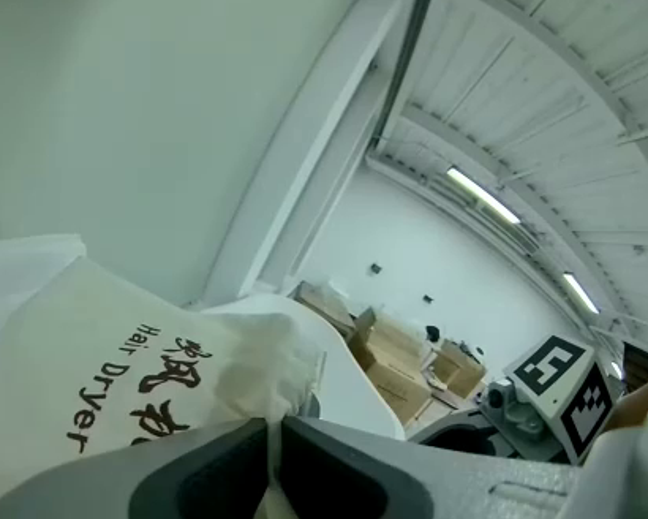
[request] Under 0.5 m from the camera, pixel 217,271?
[reply] no
[request] Out of pixel 308,265 and pixel 394,334, which is closer in?
[reply] pixel 394,334
[request] Work out how far pixel 334,266 is from the camera's viewpoint. In m, please.
[reply] 4.27 m
[request] Guess how far pixel 283,253 is from the lens. In m, please.
[reply] 2.03 m
[request] Which has the larger depth value, pixel 158,122 or pixel 326,271?
[reply] pixel 326,271
[request] If I drew a straight line from pixel 158,122 to pixel 283,253, how long would it be, in m?
[reply] 1.65 m
